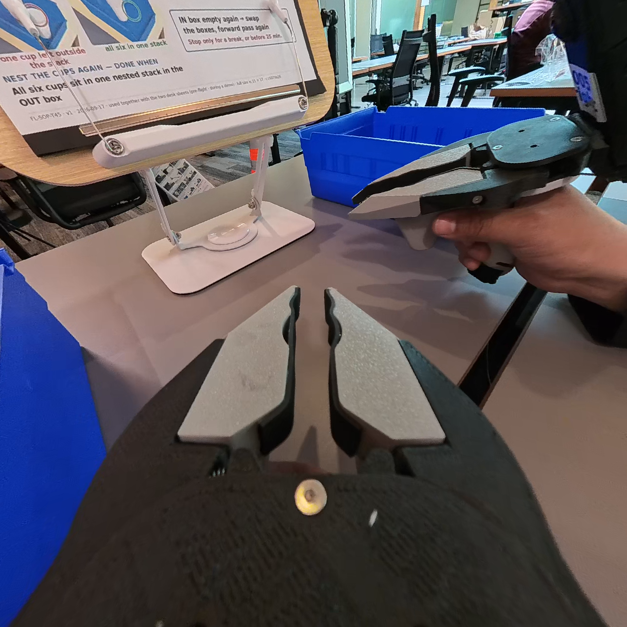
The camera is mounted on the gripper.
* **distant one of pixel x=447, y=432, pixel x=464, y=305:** pixel x=464, y=305
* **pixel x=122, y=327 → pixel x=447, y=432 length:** 32.2 centimetres
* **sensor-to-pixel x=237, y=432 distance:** 6.5 centimetres
